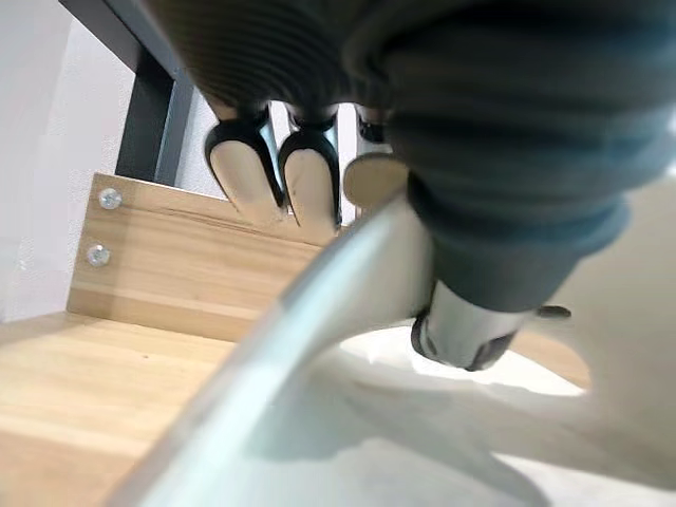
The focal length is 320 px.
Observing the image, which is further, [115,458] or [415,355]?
[415,355]

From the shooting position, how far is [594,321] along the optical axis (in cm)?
10.3

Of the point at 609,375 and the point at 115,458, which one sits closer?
the point at 115,458

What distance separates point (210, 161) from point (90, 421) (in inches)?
3.15

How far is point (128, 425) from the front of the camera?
0.277ft

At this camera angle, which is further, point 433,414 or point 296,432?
point 433,414

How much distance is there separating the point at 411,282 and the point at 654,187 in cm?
6.2

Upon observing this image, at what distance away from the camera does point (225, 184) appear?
101 millimetres

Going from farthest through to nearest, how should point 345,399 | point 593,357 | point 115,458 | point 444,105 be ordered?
point 593,357 > point 345,399 > point 115,458 > point 444,105

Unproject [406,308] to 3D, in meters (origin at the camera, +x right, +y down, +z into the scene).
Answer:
(0.015, 0.012, 0.085)

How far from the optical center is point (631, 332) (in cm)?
10.5

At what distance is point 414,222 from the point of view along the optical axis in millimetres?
69

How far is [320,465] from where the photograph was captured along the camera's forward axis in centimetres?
7.0

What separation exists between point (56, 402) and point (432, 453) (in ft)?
0.344

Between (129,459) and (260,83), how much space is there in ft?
0.294

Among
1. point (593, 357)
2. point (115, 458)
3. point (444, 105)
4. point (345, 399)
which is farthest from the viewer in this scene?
point (593, 357)

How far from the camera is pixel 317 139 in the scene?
96 mm

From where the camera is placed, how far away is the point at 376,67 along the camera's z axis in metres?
0.055

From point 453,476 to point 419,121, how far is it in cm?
8.4

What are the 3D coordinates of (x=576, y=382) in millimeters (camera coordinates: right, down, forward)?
(114, 60, 160)

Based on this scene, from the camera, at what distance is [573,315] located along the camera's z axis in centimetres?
10.3

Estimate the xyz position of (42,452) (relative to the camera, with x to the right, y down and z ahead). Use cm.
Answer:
(-6.6, 4.1, 6.7)

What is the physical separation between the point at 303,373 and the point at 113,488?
0.147ft
